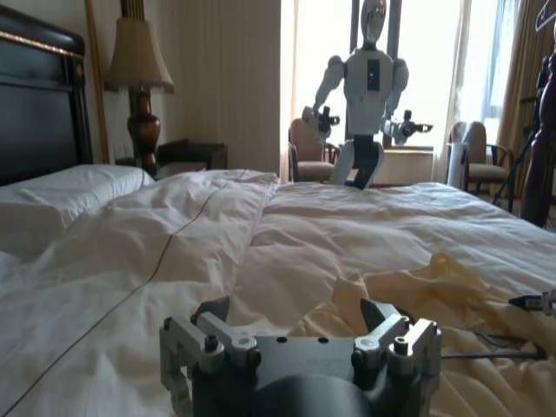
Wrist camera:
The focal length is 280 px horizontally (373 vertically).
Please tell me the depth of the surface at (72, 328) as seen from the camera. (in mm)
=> 437 mm.
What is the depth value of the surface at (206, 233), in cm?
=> 72.2 cm.
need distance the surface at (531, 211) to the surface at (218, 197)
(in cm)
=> 133.6 cm.
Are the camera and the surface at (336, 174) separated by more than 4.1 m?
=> No.
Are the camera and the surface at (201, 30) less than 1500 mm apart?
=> No.
